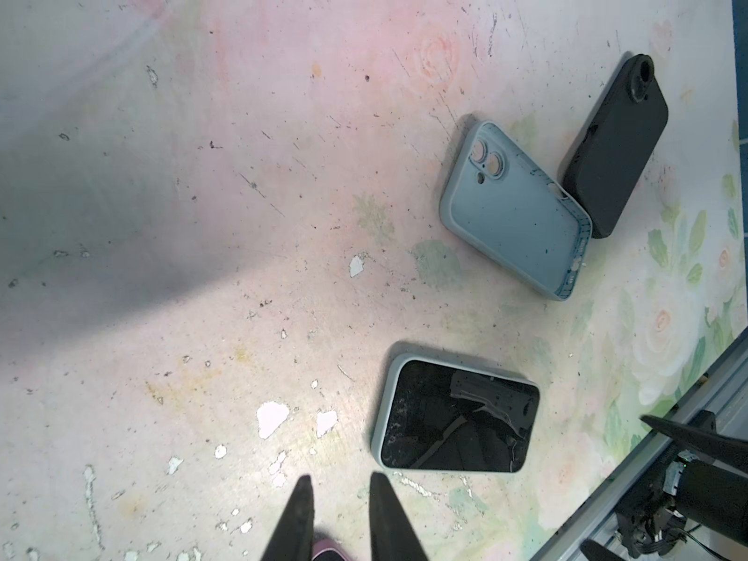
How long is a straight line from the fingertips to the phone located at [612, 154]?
346 millimeters.
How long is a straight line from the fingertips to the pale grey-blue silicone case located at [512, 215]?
235 millimeters.
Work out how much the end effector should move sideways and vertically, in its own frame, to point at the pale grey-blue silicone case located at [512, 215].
Right 138 millimeters, up 37 millimeters.
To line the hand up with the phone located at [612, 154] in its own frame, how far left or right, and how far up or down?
Right 241 millimeters, up 76 millimeters.
